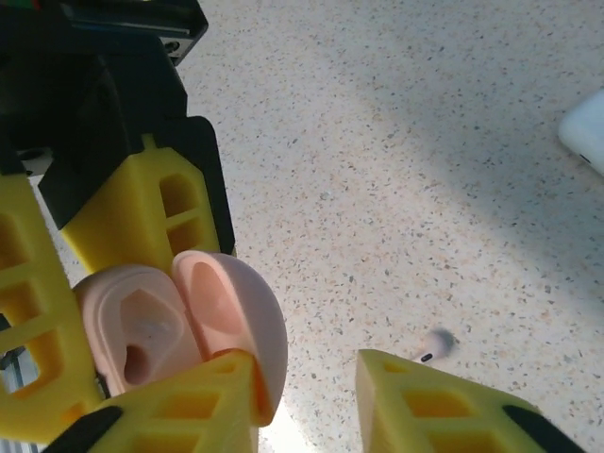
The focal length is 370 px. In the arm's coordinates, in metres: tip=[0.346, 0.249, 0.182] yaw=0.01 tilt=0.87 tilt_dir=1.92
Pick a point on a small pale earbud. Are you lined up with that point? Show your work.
Small pale earbud: at (439, 342)
Where the gripper would land if lowered vertically: (308, 367)
Error right in the picture ≈ 0.023 m
Error up in the picture ≈ 0.013 m
Picture right, in the arm's axes = (cos(yaw), sin(yaw)) = (cos(0.01), sin(0.01)) = (1.000, 0.010)
Picture up, in the arm's axes = (-sin(yaw), cos(yaw)) = (-0.010, 1.000)
Move = error right × picture right + error up × picture up = 0.023 × (1.000, 0.010) + 0.013 × (-0.010, 1.000) = (0.023, 0.013) m
New position = tip + move = (0.346, 0.249) + (0.023, 0.013) = (0.369, 0.262) m
Distance to move = √(0.023² + 0.013²) = 0.026 m
Lined up (within 0.02 m)? 0.026 ≥ 0.02, so no
